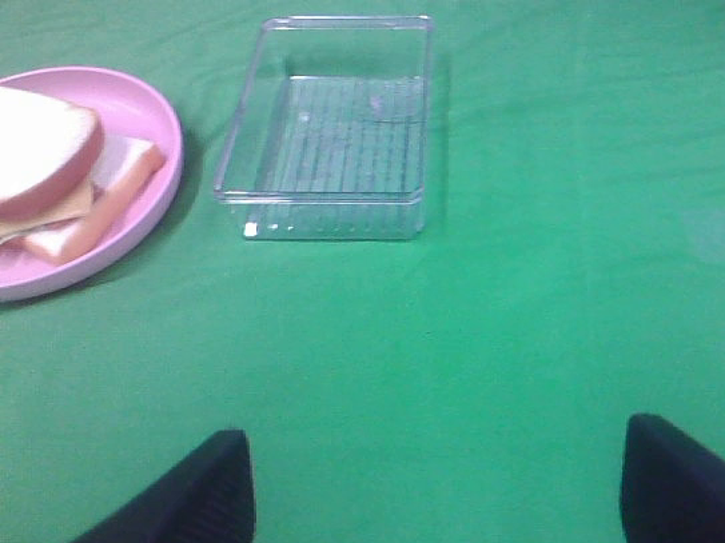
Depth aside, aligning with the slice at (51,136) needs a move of 9.5 inches left and 0.5 inches up.
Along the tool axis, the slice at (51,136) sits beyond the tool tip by 14.1 inches.
